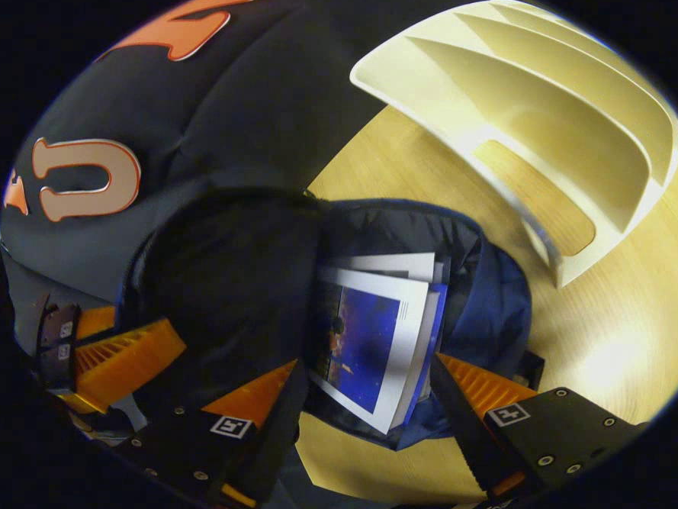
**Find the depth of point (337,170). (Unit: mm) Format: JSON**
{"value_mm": 477}

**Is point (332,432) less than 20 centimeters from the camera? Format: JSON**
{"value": false}

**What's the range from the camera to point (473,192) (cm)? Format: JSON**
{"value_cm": 25.0}

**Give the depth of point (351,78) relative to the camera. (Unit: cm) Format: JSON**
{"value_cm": 15.9}

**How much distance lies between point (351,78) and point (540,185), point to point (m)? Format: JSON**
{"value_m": 0.216}

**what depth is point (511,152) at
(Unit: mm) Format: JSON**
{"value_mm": 201}

